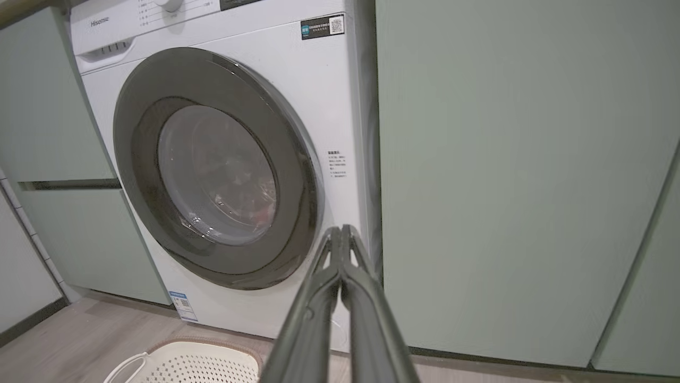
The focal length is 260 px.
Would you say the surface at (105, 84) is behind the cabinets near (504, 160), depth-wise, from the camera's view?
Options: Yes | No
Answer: Yes
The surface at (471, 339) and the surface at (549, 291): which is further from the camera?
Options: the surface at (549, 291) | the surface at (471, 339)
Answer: the surface at (471, 339)
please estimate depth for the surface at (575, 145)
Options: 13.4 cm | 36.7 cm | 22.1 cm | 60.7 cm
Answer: 36.7 cm
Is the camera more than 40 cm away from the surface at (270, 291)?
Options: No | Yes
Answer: Yes
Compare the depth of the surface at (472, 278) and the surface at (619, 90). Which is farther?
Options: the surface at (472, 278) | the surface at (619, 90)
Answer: the surface at (472, 278)
